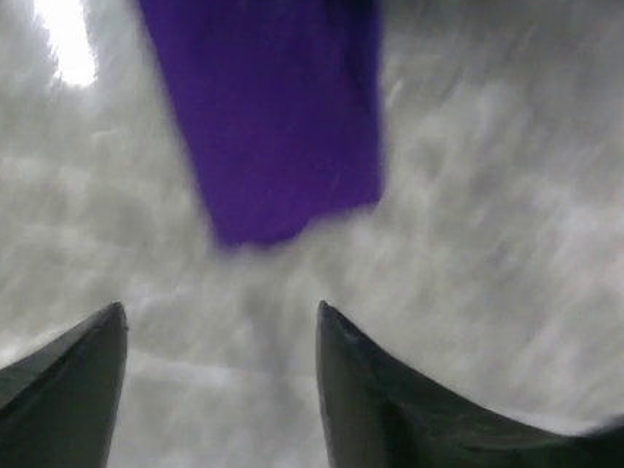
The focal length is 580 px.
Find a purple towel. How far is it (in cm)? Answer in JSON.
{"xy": [267, 69], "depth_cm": 23.7}
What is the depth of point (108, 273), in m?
0.261
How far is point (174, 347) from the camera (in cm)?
27.0
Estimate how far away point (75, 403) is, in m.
0.106
